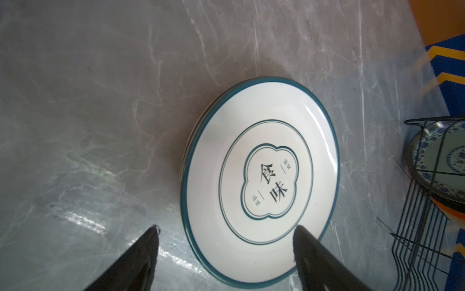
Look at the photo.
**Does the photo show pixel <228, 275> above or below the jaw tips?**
Below.

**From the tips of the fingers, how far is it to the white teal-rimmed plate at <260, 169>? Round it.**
8 cm.

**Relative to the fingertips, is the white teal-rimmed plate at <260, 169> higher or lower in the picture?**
Higher.

